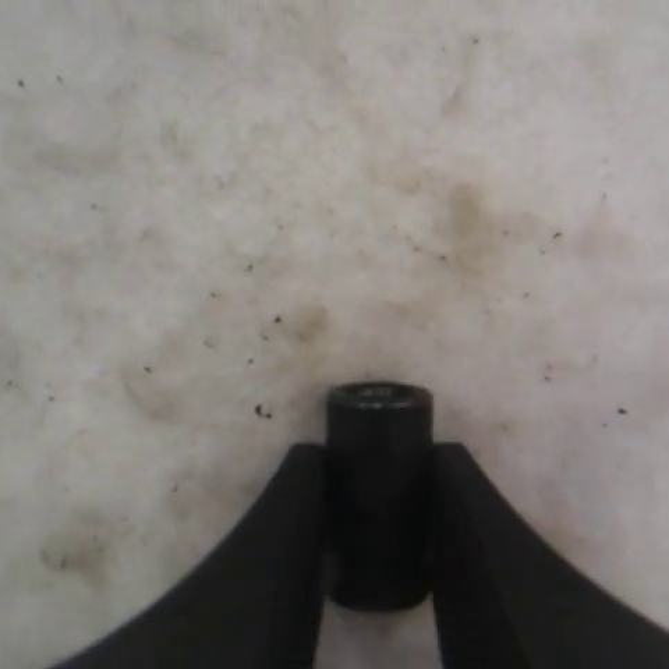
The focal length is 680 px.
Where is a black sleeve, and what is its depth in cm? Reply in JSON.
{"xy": [379, 489], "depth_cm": 10.4}
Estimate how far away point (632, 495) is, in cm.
12.2
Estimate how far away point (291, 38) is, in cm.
11.4
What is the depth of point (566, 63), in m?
0.116
